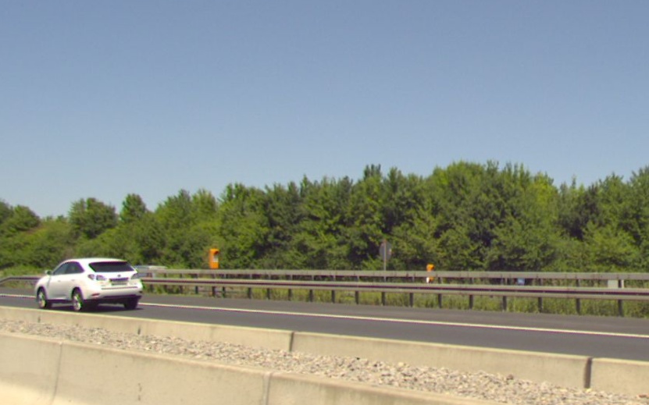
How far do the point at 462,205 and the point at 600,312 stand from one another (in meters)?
52.7

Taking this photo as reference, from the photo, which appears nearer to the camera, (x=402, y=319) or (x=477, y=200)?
(x=402, y=319)

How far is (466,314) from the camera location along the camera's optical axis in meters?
21.6

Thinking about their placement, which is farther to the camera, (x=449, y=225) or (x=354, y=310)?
(x=449, y=225)

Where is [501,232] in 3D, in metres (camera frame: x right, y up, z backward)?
(16.13, -2.55, -69.80)

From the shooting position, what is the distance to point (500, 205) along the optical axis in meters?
70.6

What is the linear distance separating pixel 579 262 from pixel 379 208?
69.1 ft

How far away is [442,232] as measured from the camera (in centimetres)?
7869

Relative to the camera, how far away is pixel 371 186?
79.9 metres

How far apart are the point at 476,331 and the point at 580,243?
55460 mm

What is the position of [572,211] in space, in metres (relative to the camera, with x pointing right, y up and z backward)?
(22.69, -0.76, -69.08)

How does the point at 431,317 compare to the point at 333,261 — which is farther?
the point at 333,261

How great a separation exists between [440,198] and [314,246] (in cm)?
1408

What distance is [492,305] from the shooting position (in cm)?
2457

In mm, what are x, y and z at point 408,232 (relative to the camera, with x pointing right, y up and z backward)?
(8226, -2784, -75294)

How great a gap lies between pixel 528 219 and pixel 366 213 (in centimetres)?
1716

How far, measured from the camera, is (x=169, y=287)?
24.6 metres

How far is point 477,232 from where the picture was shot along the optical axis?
70623 millimetres

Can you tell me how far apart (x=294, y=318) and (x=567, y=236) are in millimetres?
52992

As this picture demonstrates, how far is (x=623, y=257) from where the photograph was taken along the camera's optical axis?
63.5m

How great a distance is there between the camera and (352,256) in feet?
257

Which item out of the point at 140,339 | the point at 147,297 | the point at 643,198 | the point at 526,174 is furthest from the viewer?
the point at 526,174

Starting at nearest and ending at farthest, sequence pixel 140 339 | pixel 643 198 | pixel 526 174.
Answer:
1. pixel 140 339
2. pixel 643 198
3. pixel 526 174
